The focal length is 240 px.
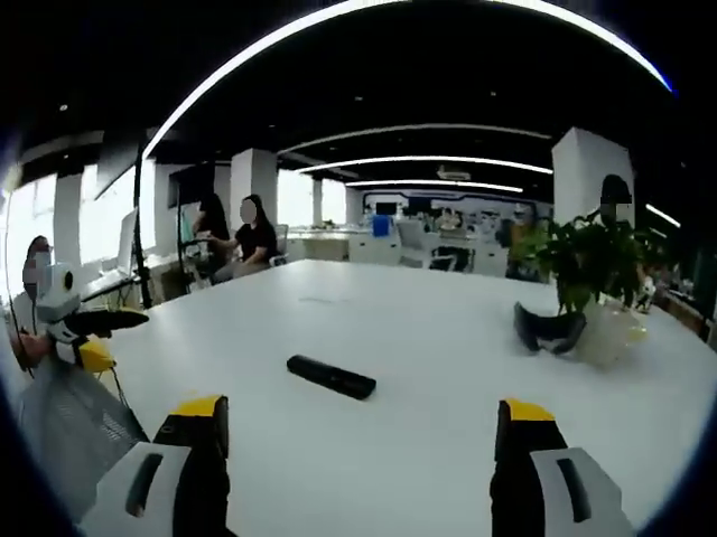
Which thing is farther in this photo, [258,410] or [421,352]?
[421,352]

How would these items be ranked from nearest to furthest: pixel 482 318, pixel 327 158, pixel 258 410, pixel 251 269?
pixel 258 410
pixel 482 318
pixel 251 269
pixel 327 158

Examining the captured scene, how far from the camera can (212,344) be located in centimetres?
41.5

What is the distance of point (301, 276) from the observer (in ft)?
3.17

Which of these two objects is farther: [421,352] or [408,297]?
[408,297]

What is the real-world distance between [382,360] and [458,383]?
0.445 feet

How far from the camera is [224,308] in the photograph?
60.9cm

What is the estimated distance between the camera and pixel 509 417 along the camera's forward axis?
73mm

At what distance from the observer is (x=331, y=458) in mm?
202

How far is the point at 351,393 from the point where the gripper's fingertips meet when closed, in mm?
199

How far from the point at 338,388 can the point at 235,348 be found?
0.775ft

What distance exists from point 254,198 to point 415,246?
60.54 inches

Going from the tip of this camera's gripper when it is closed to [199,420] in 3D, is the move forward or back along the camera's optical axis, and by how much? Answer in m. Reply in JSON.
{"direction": "back", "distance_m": 0.059}

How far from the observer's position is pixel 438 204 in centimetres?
489.9

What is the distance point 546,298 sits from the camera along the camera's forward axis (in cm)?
68.9

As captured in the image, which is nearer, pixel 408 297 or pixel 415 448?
pixel 415 448

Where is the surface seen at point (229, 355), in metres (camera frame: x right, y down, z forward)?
(-0.245, 0.130, 0.384)

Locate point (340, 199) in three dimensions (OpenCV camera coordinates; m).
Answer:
(-0.441, -1.959, 5.083)

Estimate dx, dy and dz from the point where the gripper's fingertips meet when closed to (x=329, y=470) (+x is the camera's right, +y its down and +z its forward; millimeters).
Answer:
(-41, 132, 58)

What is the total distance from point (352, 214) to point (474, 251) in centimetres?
338.8

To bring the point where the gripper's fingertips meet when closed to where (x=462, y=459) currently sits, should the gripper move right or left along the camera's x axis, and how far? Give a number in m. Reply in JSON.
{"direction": "right", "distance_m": 0.099}

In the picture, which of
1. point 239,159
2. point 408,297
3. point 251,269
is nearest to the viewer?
point 408,297

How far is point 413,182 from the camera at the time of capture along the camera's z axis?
493.9 centimetres

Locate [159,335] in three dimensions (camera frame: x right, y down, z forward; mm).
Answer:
(-487, 119, 416)

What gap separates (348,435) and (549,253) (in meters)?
0.52

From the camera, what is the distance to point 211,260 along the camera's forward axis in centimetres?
198.5

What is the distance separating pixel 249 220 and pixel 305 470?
83.72 inches
